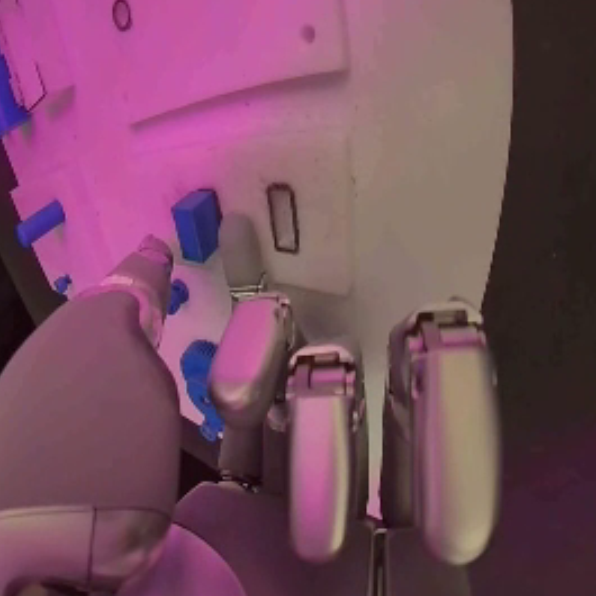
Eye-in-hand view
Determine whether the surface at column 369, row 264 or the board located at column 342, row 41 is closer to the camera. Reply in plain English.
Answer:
The board located at column 342, row 41, it seems.
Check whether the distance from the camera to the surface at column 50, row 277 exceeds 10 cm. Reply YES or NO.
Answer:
YES
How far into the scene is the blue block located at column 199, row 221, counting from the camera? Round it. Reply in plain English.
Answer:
Its depth is about 13 cm.
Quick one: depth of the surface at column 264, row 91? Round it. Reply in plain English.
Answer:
The surface at column 264, row 91 sits about 11 cm away.
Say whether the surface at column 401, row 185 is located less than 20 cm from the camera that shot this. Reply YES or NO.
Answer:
YES
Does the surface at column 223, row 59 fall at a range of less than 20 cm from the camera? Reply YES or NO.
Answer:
YES
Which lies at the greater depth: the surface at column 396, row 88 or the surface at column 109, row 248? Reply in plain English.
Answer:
The surface at column 109, row 248 is deeper.
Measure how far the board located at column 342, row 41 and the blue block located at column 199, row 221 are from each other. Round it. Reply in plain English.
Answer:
About 8 cm, straight-line.
